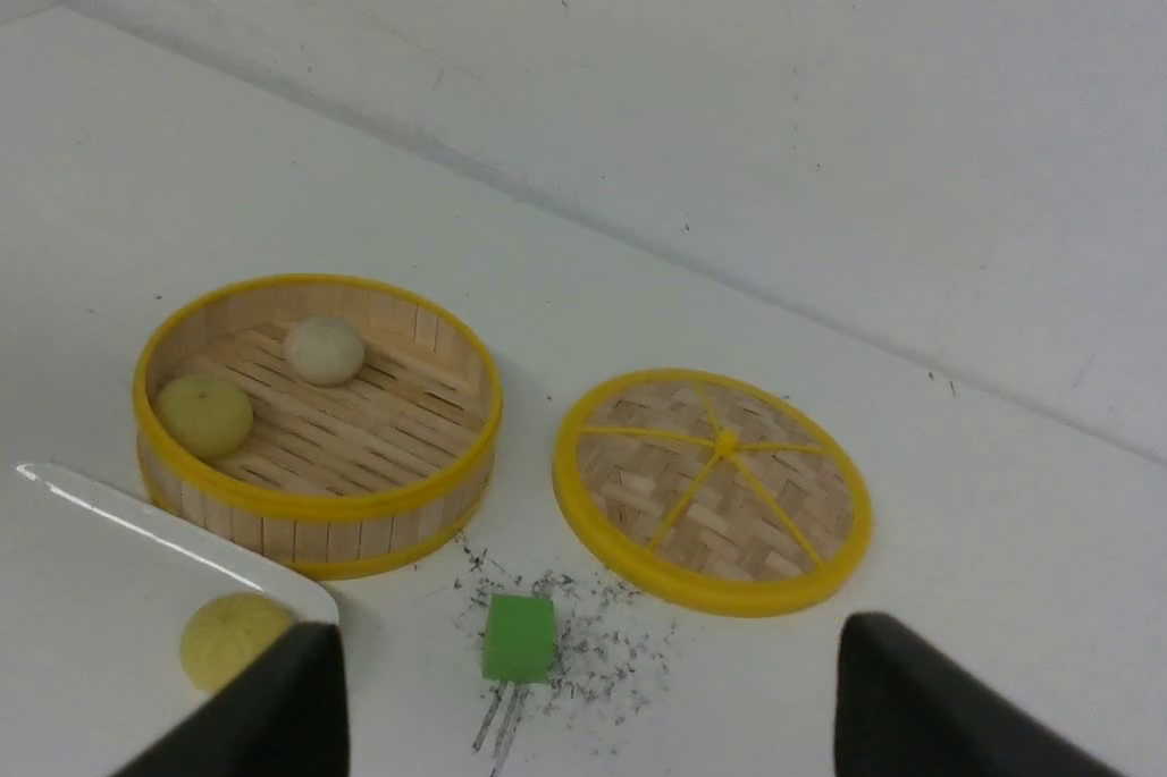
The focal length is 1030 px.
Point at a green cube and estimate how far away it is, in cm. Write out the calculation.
Position in the image: (522, 616)
Endpoints: (516, 682), (523, 597)
Size in pixels = √((523 − 516)² + (682 − 597)²) = 85 px
True size ≈ 4.7 cm
Distance = focal length × true size ÷ size in pixels = 1030 × 4.7 ÷ 85 = 57.0 cm
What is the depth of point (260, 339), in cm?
71.2
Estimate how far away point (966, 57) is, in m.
0.72
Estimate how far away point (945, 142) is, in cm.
76.5
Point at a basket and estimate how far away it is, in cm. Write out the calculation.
Position in the image: (346, 489)
Endpoints: (149, 340), (484, 490)
Size in pixels = √((484 − 149)² + (490 − 340)²) = 367 px
True size ≈ 22.6 cm
Distance = focal length × true size ÷ size in pixels = 1030 × 22.6 ÷ 367 = 63.4 cm
